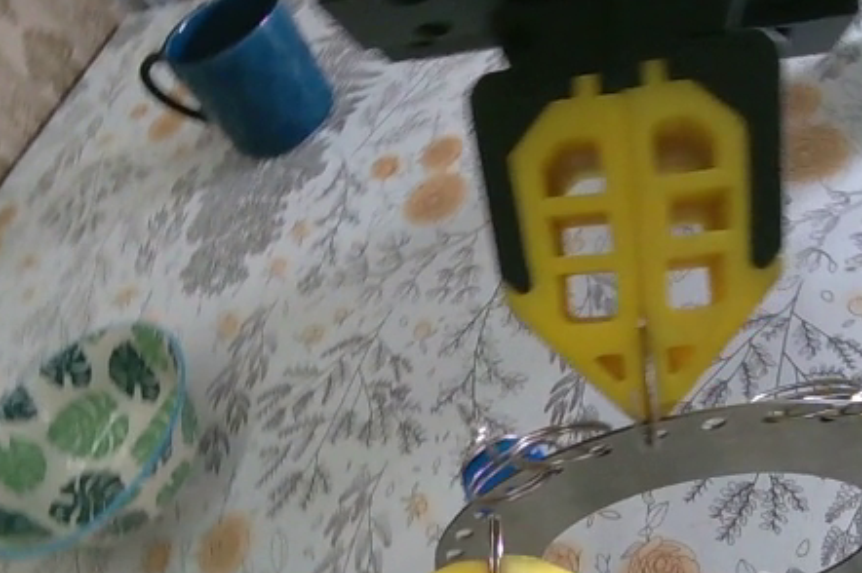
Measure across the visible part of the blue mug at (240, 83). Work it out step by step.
Actual size ≈ 11.5 cm
Endpoints: (192, 11), (285, 151)
Apparent size = sqrt((285 - 192)^2 + (151 - 11)^2) = 168 px
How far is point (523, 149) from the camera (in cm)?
12.9
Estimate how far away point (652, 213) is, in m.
0.130
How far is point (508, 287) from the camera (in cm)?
13.8
